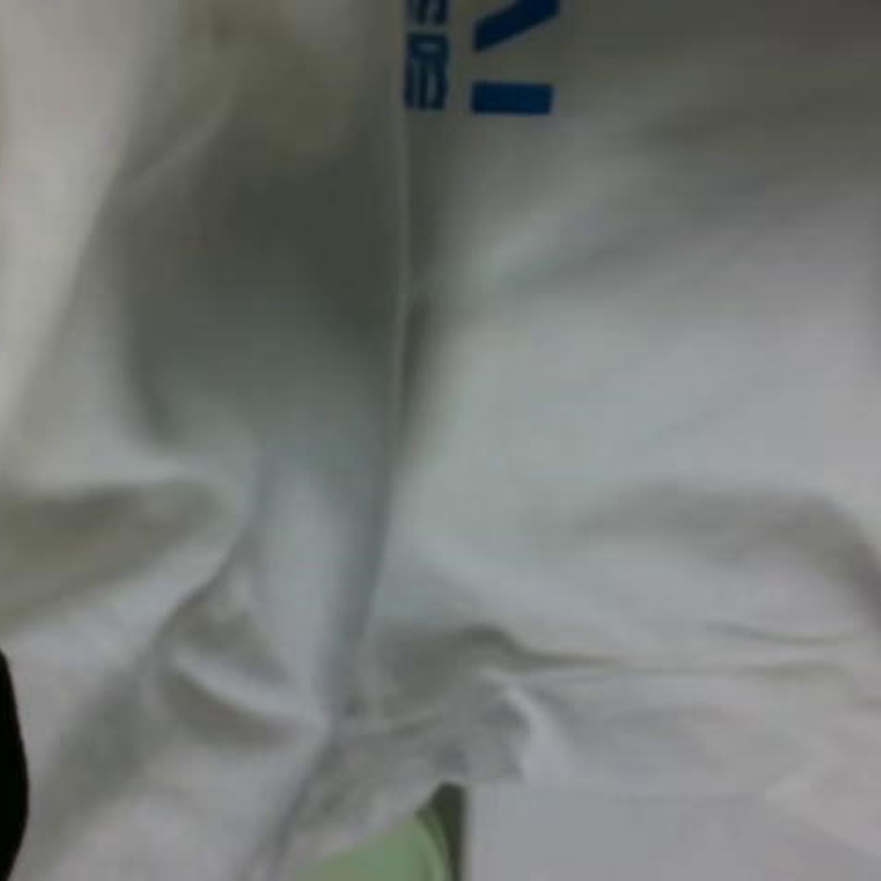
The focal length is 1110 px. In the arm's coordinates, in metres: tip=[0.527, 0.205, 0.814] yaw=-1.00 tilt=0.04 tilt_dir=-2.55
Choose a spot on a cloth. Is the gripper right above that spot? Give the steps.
Cloth: at (520, 423)
Going straight down, the gripper lands at: (440, 427)
Offset right in the image: about 0.014 m
Offset up in the image: about 0.001 m
Image right, in the arm's axes = (cos(yaw), sin(yaw)) = (cos(-1.00), sin(-1.00)) = (0.540, -0.841)
Image up, in the arm's axes = (-sin(yaw), cos(yaw)) = (0.841, 0.540)
Move = offset right * image right + offset up * image up = 0.014 * (0.540, -0.841) + 0.001 * (0.841, 0.540) = (0.008, -0.011) m
New position = tip + move = (0.527, 0.205) + (0.008, -0.011) = (0.535, 0.194) m
Distance to move = sqrt(0.008^2 + (-0.011)^2) = 0.014 m
Lined up (within 0.02 m)? 0.014 < 0.02, so yes
